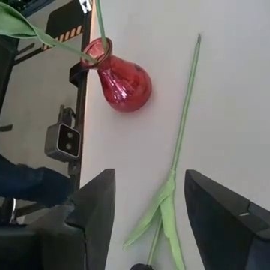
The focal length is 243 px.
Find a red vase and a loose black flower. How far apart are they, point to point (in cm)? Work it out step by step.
Red vase: at (122, 81), depth ≈ 31.3 cm
Loose black flower: at (177, 160), depth ≈ 29.4 cm
Difference in the image plane ≈ 12.1 cm
Depth difference = 31.3 - 29.4 = 1.9 cm
Distance = √(difference in the image plane² + depth difference²) = √(12.1² + 1.9²) = 12.2 cm
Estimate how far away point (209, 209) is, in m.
0.081
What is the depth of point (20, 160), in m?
1.737
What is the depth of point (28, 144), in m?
1.753
